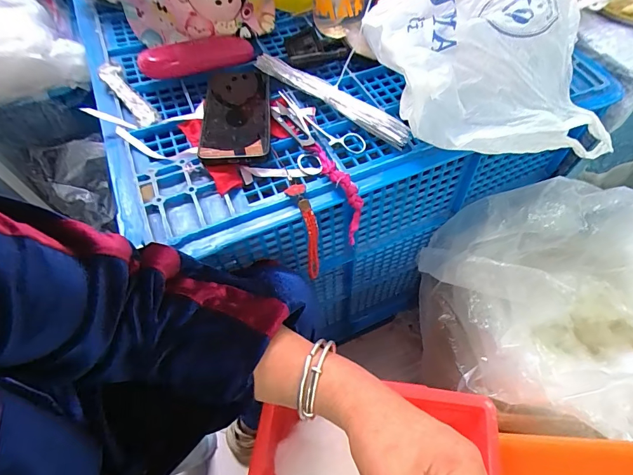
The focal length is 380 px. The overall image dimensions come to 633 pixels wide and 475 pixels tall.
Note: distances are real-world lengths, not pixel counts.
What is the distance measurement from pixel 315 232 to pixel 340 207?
2.19 inches

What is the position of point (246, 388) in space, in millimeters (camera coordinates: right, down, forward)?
(-54, 119, 303)

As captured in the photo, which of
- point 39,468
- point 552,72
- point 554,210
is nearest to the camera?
point 39,468

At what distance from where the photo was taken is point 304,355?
30.3 centimetres

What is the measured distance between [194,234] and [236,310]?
11.2 cm

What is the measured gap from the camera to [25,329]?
0.254 metres

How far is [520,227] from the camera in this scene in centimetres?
47.9

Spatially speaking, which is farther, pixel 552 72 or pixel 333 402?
pixel 552 72

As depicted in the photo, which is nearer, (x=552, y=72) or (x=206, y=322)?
(x=206, y=322)

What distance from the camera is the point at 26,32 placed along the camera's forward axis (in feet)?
2.253

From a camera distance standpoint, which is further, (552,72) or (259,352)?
(552,72)

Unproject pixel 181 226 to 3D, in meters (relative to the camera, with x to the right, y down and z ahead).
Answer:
(-0.141, -0.012, 0.412)

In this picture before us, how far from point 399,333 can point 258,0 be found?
682 mm

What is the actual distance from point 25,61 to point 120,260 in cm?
60.3

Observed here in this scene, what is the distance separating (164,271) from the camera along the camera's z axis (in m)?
0.334

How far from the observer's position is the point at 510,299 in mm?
500

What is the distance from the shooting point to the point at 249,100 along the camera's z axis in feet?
2.072

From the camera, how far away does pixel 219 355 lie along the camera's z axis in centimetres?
31.6

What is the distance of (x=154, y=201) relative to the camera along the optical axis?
0.411m

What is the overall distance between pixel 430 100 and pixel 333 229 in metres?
0.190

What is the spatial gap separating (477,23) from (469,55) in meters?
0.034

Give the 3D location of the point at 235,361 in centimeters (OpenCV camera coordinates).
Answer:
(-6.4, 10.1, 31.3)

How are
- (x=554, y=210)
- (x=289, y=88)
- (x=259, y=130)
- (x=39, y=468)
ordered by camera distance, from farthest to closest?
(x=259, y=130), (x=289, y=88), (x=554, y=210), (x=39, y=468)
